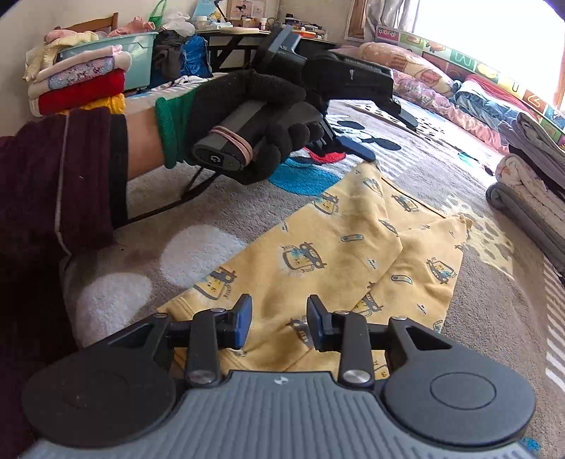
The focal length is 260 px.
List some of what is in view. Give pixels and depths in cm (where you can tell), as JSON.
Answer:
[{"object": "yellow baby garment", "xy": [338, 254], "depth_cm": 21.4}, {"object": "teal tub", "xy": [134, 53]}, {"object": "Mickey Mouse rug", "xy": [212, 212], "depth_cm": 24.3}]

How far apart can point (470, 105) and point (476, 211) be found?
917 mm

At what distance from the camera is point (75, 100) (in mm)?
338

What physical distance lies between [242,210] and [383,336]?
0.191 meters

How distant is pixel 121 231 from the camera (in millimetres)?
212

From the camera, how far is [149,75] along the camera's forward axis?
976 mm

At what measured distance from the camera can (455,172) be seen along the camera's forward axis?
419 millimetres

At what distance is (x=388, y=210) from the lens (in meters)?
0.275

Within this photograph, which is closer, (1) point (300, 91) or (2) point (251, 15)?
(1) point (300, 91)

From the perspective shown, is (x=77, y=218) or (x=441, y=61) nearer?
(x=77, y=218)

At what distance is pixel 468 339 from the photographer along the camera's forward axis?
170mm

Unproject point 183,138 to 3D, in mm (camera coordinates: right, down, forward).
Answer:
(-85, -89, 213)

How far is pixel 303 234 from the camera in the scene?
8.82 inches

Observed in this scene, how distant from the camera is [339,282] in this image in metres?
0.196

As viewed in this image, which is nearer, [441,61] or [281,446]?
[281,446]

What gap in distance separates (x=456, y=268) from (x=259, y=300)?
0.628ft

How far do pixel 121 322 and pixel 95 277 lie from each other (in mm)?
51

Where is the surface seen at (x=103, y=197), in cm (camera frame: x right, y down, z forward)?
(-13.4, -3.1, 16.7)
